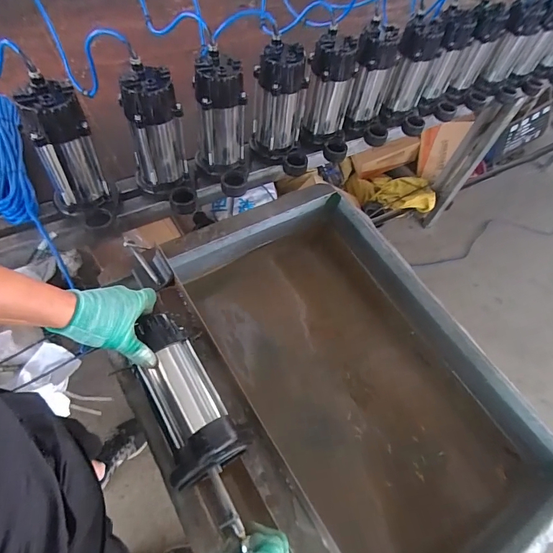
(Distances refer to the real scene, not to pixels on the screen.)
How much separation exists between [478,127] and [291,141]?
3.046ft

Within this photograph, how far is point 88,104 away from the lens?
891mm

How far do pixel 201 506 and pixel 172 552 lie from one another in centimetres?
74.3

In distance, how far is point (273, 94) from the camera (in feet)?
2.425

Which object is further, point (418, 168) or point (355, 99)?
point (418, 168)

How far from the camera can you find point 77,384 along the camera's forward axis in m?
1.305

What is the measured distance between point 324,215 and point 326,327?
26.7cm

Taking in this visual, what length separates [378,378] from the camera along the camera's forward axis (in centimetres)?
81.1

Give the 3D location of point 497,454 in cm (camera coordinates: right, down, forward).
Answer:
(45.1, 36.3, 76.0)

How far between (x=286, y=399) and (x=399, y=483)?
0.272m

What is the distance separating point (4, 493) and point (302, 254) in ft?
2.432

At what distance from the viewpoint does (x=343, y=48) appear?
750mm

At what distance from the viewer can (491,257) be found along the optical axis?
5.842ft

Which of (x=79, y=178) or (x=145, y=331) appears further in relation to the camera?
(x=79, y=178)

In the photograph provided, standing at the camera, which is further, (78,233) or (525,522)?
(78,233)

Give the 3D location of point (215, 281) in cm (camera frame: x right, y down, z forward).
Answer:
(-15.8, 1.4, 96.9)

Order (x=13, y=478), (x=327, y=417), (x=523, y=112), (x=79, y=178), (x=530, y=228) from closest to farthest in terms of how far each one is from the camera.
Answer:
1. (x=13, y=478)
2. (x=79, y=178)
3. (x=327, y=417)
4. (x=523, y=112)
5. (x=530, y=228)

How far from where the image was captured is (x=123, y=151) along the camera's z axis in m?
0.915

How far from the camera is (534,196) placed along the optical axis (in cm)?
192.6

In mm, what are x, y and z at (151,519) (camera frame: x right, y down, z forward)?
(-373, 726, 1111)

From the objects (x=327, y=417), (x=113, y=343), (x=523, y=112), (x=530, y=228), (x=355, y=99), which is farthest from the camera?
(x=530, y=228)

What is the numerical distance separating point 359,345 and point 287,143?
496 millimetres

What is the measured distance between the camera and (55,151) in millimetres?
610
